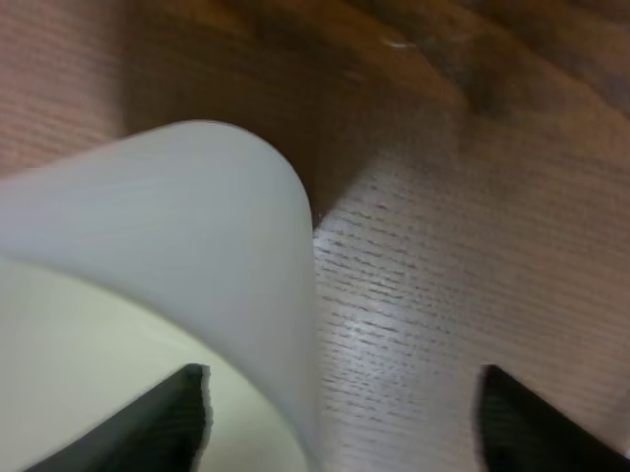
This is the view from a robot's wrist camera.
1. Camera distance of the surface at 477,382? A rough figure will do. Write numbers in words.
six inches
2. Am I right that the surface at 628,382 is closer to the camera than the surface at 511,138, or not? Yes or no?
no
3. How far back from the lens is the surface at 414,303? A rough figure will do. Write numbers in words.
six inches
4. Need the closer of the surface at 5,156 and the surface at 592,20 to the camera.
the surface at 592,20
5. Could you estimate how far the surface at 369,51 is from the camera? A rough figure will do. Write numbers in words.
four inches
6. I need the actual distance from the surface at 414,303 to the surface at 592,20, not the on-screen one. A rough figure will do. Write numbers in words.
four inches
